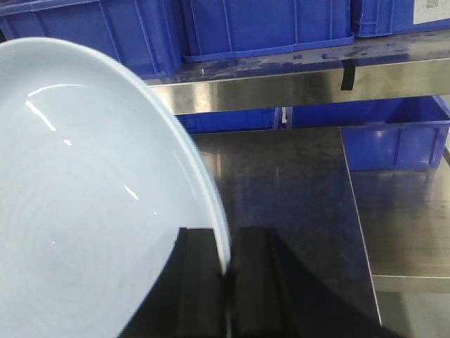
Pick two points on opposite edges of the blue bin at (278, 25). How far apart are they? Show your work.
Actual span ≈ 32.7 cm
Edges: (187, 31), (349, 21)
Span in the image = √((349 - 187)² + (31 - 21)²) = 162 px
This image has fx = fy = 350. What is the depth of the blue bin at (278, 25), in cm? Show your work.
Distance = focal length × actual span / span in the image = 350 × 32.7 / 162 = 70.6 cm
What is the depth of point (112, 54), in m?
0.68
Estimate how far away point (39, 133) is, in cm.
15.6
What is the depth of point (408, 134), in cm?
104.4
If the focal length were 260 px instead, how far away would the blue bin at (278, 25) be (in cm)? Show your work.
Distance = focal length × actual span / span in the image = 260 × 32.7 / 162 = 52.5 cm
